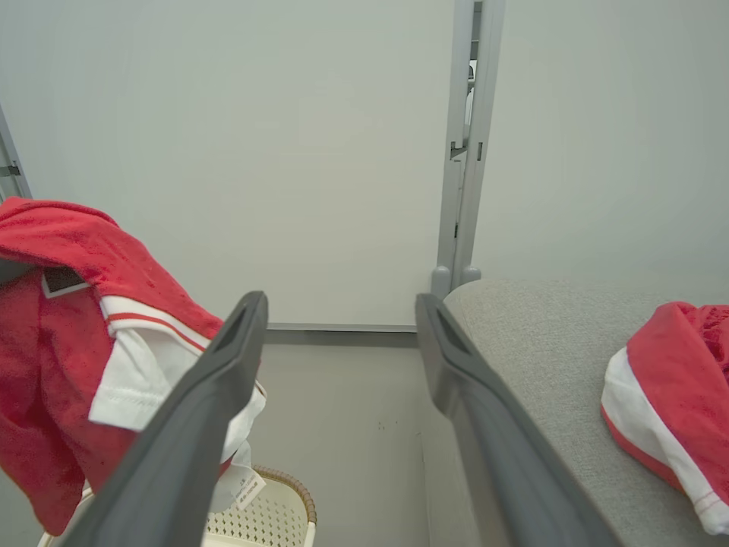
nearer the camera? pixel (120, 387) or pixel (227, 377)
pixel (227, 377)
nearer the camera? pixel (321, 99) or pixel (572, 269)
pixel (321, 99)
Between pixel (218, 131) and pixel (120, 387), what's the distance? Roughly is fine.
684 mm
